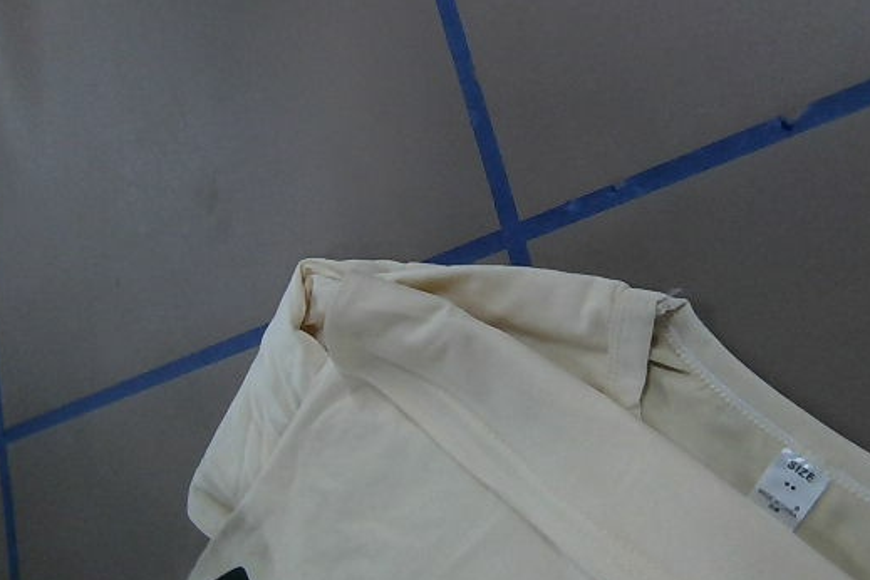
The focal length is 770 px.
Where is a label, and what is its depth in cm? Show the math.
Location: (790, 486)
Endpoints: (770, 512), (809, 461)
Apparent size = √((809 − 770)² + (512 − 461)²) = 64 px
True size ≈ 2.4 cm
Distance = focal length × true size ÷ apparent size = 770 × 2.4 ÷ 64 = 28.9 cm
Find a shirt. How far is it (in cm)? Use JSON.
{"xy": [473, 471], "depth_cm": 35.4}
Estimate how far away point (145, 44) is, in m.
0.487
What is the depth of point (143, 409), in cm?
45.5
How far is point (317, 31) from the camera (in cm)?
42.4
